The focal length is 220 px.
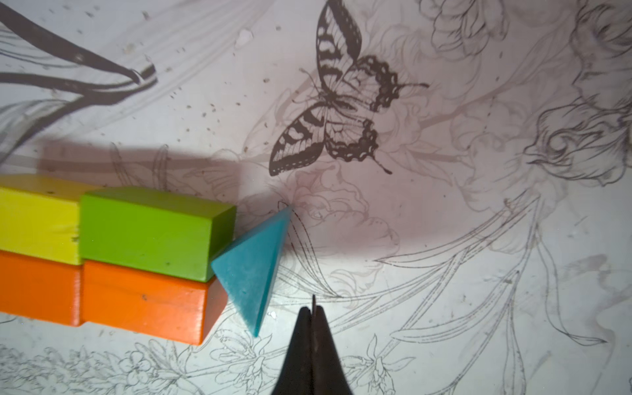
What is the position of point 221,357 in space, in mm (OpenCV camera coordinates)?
(-57, 97, 141)

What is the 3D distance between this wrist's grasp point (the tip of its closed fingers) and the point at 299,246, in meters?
0.04

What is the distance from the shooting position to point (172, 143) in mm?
125

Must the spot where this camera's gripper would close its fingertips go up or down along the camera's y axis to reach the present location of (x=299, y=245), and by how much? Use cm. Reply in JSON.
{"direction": "up", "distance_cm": 2.2}

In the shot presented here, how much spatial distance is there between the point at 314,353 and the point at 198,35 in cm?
14.7

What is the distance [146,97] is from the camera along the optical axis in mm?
122

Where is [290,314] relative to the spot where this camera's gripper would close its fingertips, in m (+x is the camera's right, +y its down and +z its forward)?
(-0.013, 0.018, 0.040)

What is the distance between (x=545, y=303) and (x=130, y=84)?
0.26m

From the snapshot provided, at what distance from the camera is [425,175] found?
0.12 m

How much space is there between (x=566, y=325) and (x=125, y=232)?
0.24 meters

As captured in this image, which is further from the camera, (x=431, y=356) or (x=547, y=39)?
(x=431, y=356)

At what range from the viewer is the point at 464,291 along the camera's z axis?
0.424 feet

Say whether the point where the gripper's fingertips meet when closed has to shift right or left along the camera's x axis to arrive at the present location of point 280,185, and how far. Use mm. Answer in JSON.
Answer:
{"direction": "left", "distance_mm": 18}

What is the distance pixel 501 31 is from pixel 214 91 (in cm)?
15.1

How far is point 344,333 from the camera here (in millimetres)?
135

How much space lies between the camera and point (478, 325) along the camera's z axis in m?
0.13

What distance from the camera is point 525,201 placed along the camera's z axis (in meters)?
0.12

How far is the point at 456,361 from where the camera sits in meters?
0.14

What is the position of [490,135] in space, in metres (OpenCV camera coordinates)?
(0.096, -0.029, 0.118)

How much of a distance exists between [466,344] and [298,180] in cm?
13.7

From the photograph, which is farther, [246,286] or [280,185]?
[280,185]

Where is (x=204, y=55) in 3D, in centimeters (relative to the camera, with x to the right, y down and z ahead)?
(-5.7, -6.9, 11.9)

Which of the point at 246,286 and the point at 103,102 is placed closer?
the point at 246,286

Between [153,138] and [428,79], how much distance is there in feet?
0.50

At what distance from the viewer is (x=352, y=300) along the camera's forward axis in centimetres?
13.2
